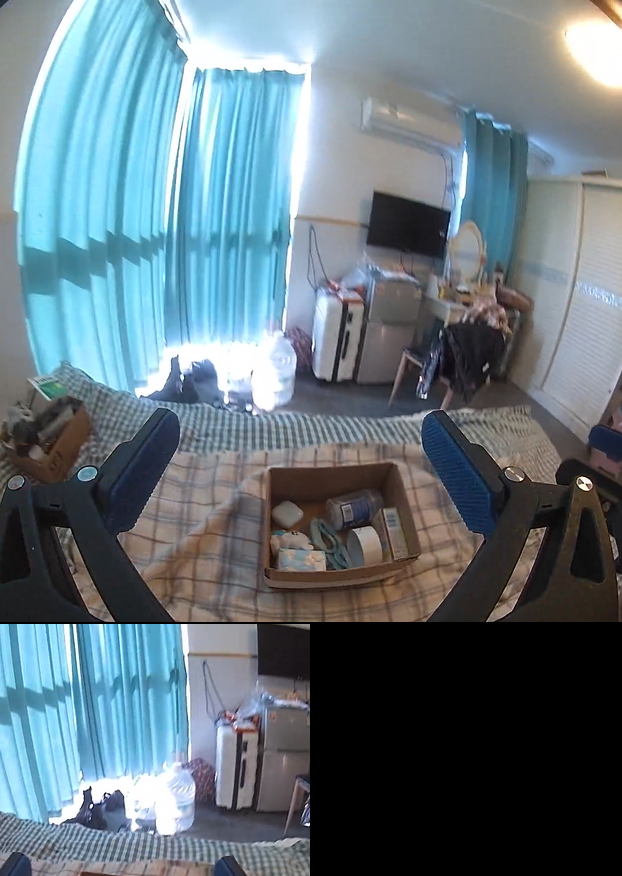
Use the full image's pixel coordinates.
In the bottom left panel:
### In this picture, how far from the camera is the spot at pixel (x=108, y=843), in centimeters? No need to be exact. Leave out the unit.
69

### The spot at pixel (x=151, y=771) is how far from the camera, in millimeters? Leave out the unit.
2559

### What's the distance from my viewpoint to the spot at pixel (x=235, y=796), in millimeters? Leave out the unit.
1991

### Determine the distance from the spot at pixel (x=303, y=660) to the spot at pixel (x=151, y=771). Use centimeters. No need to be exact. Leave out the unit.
167

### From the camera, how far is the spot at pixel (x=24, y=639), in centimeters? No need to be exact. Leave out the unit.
147

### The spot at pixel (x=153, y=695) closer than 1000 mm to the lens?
no

